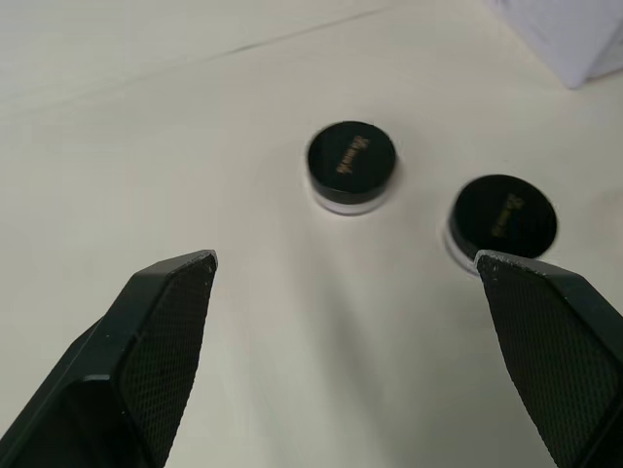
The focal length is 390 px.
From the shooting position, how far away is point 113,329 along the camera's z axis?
0.062 m

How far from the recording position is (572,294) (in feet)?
0.227

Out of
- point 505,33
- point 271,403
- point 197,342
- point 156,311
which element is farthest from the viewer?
point 505,33

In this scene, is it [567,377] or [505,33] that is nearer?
[567,377]

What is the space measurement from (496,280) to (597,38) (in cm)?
23.4

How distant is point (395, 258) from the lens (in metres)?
0.211

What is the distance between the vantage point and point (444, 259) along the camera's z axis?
0.675 feet

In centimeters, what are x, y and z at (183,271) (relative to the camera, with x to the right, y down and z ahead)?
(-2.6, 0.8, 7.9)

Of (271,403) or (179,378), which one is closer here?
(179,378)

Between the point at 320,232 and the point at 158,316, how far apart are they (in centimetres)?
16.2

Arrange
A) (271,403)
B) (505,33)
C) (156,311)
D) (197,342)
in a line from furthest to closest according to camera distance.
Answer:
(505,33), (271,403), (197,342), (156,311)

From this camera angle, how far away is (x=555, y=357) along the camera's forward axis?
7.0 centimetres

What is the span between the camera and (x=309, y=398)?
0.182 m

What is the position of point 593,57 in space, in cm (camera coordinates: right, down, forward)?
(18.1, -11.2, 24.2)

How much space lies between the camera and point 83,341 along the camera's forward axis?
6.2cm

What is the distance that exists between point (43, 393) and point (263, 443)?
14.0 cm

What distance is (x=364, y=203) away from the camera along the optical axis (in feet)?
0.713

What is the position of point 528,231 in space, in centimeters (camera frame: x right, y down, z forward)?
(10.4, 0.0, 18.2)

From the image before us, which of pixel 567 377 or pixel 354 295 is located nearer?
pixel 567 377

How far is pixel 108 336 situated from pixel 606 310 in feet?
0.274

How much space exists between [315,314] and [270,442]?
0.064m

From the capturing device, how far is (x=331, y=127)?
0.227 meters
